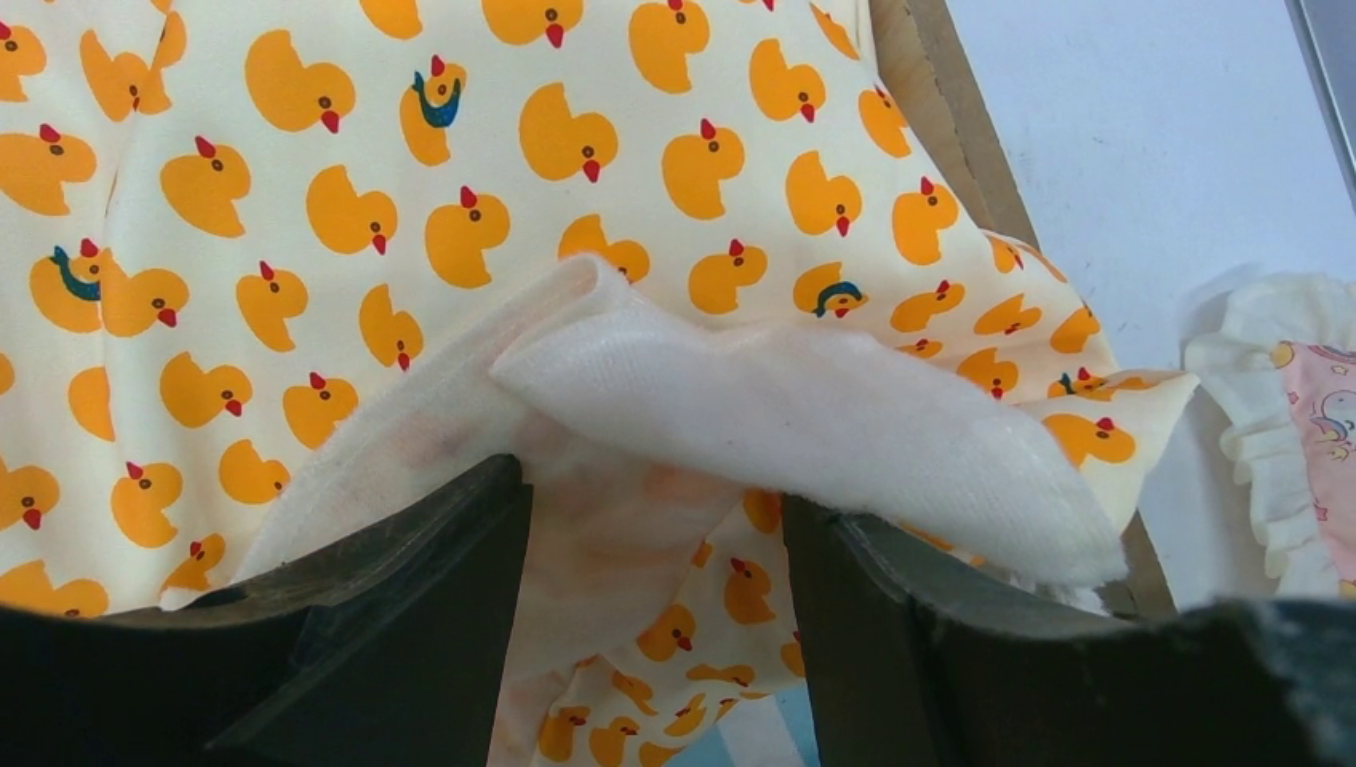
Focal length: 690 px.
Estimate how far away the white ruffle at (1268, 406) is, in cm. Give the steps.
True span ≈ 14.2 cm
Edge pixels: (1263, 545), (1273, 276)
Span in pixels = √((1273 − 1263)² + (545 − 276)²) = 269 px
Distance from the camera = focal length × true span / span in pixels = 690 × 14.2 / 269 = 36.4 cm
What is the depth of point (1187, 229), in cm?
39.5
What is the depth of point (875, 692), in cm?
7.8
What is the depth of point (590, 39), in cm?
13.3
